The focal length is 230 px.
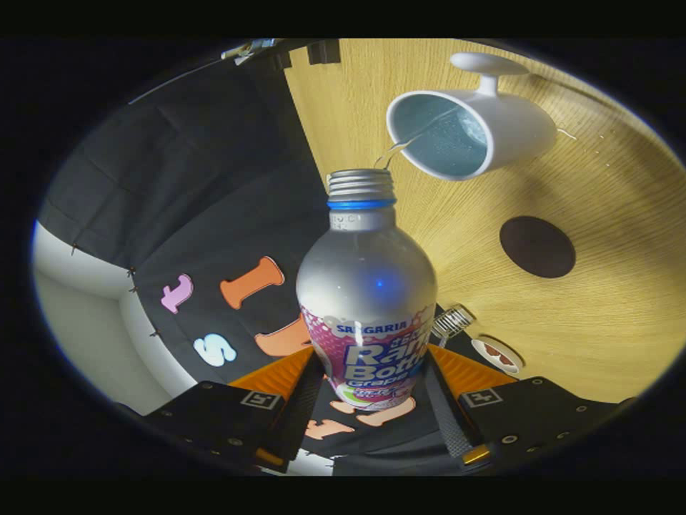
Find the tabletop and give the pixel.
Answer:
(617, 300)

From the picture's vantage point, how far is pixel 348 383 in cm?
10.7

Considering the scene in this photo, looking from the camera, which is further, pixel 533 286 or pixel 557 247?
pixel 533 286

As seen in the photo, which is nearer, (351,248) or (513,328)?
(351,248)

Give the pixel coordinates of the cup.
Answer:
(472, 131)

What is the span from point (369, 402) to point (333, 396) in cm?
66.8

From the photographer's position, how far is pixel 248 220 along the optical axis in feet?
2.202

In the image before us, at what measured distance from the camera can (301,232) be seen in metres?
0.673

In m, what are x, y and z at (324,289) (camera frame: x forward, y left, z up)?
(0.089, 0.007, -0.014)

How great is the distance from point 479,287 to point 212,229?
2.415 feet

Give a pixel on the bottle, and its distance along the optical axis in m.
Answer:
(367, 300), 0.084 m

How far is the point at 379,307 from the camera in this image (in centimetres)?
8.4

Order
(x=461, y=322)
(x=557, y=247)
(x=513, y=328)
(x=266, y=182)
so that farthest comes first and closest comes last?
(x=266, y=182) → (x=461, y=322) → (x=513, y=328) → (x=557, y=247)

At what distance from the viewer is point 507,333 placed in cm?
28.2

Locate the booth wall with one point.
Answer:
(201, 186)

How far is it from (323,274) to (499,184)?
0.158 metres

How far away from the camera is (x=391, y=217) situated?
9.4 centimetres

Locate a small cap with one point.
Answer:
(452,320)

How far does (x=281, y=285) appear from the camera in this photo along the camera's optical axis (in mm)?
674

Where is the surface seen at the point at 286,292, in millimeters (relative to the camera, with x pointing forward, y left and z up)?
(674, 168, -116)

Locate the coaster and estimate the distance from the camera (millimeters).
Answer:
(538, 247), 145 millimeters

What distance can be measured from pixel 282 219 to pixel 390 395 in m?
0.636

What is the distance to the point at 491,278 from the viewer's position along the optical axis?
239 millimetres
